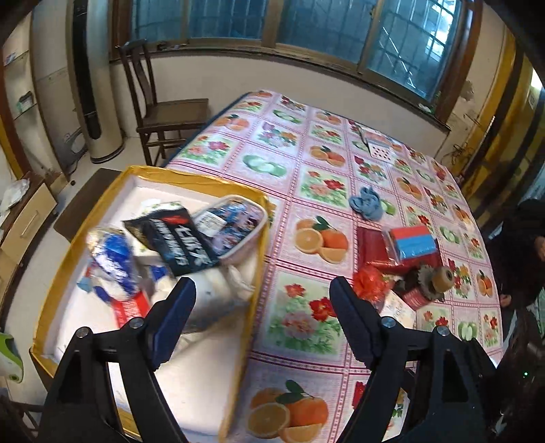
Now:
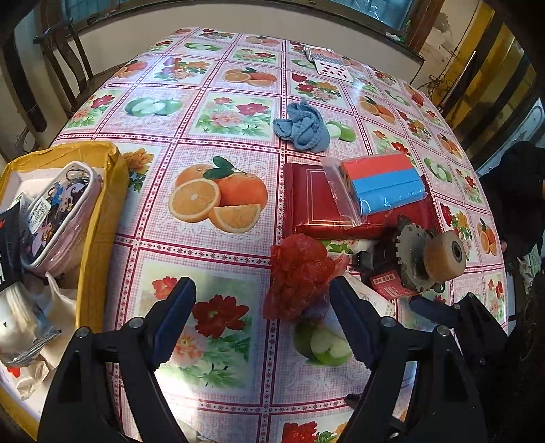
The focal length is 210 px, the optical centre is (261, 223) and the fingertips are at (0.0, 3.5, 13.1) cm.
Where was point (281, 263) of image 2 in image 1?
[360, 282]
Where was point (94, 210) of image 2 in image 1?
[263, 234]
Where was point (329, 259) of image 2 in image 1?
[383, 282]
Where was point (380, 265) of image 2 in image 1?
[409, 286]
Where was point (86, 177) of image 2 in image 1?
[258, 211]
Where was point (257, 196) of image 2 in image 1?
[343, 244]
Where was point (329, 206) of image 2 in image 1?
[383, 253]
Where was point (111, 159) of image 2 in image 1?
[265, 203]
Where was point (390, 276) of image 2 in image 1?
[414, 292]
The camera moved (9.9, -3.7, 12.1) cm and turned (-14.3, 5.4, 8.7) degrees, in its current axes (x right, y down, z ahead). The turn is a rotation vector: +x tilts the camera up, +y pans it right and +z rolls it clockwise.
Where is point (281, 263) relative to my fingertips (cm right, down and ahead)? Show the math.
Same point in image 1: (360, 282)
Lens distortion: too large to triangulate
Estimated depth ≈ 15.1 cm
Right of the camera = (x - centre x) × depth / focal length = (281 - 261) × 15.1 / 210 = 1.4 cm
Down from the camera = (y - centre y) × depth / focal length = (263 - 223) × 15.1 / 210 = 2.9 cm
From the fingertips = (right, down, depth) - fingertips = (1.4, 2.9, 15.1) - (0.0, 3.5, 13.1) = (1.4, -0.6, 2.0) cm
Between the fingers? no
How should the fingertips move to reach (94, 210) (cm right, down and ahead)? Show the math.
Same point in image 1: (263, 234)
Lens distortion: too large to triangulate
Estimated depth ≈ 11.7 cm
Right of the camera ≈ -12.2 cm
Down from the camera ≈ -1.0 cm
From the fingertips = (right, down, depth) - fingertips = (-12.2, -1.0, 11.7) - (0.0, 3.5, 13.1) = (-12.2, -4.5, -1.4) cm
Between the fingers? no
